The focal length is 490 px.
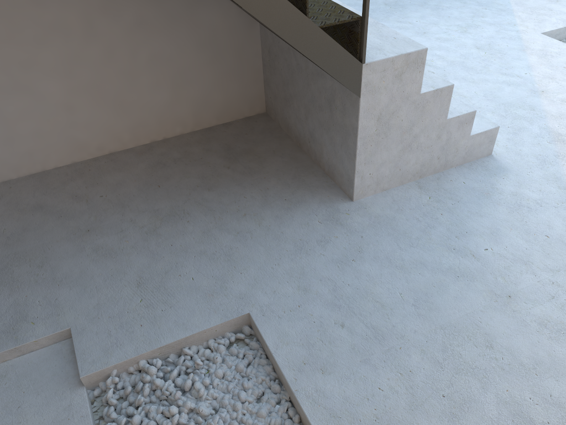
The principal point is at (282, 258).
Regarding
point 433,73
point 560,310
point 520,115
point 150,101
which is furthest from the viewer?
point 520,115

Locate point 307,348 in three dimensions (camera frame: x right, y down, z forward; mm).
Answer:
(95, 355, 1922)

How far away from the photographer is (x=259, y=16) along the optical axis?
1.76 metres

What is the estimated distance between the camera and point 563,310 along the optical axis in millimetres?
2003

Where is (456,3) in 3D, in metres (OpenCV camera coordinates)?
(1.69, -2.48, 4.76)

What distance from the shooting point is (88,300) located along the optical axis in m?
2.16

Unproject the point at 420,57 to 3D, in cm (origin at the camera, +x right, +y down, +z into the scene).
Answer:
(62, -90, 219)

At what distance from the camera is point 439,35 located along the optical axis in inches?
165

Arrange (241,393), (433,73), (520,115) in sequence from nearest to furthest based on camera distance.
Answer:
(241,393), (433,73), (520,115)

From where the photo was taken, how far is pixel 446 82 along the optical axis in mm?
2393

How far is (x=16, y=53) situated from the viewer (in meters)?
2.50

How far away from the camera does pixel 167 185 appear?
9.09ft

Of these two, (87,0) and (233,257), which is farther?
(87,0)

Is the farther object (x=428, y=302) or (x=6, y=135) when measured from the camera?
(x=6, y=135)

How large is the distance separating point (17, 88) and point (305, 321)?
199cm

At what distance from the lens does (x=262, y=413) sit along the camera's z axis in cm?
180

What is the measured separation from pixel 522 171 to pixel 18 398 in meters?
2.70

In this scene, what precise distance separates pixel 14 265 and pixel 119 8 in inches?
56.5

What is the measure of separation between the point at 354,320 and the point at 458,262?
0.60 m

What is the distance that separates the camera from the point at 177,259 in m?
2.32

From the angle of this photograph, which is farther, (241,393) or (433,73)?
(433,73)

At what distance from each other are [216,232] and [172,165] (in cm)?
71

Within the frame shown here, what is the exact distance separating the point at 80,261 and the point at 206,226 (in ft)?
2.07
